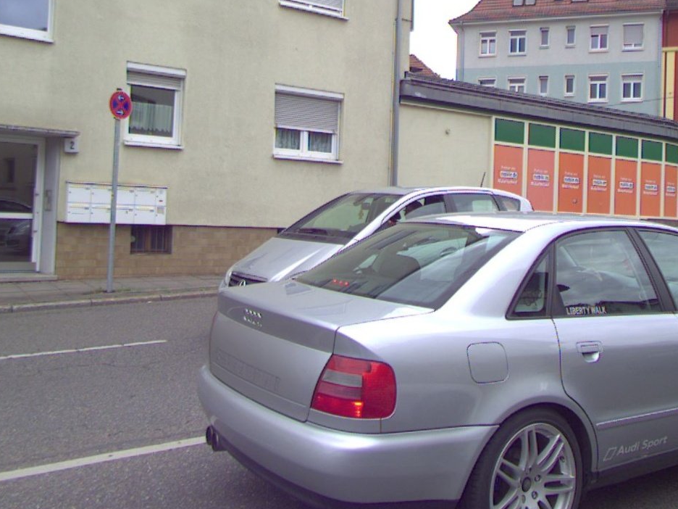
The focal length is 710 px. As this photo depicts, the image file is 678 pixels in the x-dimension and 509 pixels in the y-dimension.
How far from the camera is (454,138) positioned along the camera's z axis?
16.7m

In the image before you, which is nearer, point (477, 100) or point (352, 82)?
point (352, 82)

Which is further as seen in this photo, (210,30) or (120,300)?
(210,30)

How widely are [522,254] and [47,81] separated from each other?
9401mm

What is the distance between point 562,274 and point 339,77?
35.9 feet

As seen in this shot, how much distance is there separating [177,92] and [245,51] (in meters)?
1.58

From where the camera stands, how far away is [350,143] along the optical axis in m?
15.0

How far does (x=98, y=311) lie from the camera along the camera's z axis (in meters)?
9.11

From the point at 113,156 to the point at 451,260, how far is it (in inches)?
411

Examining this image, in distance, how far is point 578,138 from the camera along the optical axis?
62.2ft

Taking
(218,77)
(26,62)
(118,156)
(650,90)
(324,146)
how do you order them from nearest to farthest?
(26,62)
(118,156)
(218,77)
(324,146)
(650,90)

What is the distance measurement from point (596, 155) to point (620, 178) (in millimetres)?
1202

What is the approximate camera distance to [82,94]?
1188 centimetres

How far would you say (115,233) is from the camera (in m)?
12.5

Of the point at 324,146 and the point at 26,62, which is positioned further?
the point at 324,146

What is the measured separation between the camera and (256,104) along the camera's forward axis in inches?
539

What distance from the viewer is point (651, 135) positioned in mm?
20798

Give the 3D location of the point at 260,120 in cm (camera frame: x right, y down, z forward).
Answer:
(-153, -251, 1375)

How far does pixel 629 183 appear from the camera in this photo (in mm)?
20298

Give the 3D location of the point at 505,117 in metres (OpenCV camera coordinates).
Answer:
(4.10, -3.24, 17.39)

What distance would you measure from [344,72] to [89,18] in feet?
17.3

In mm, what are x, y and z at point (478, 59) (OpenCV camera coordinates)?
(10350, -13849, 51964)

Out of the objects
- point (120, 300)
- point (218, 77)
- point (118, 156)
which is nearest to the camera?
point (120, 300)
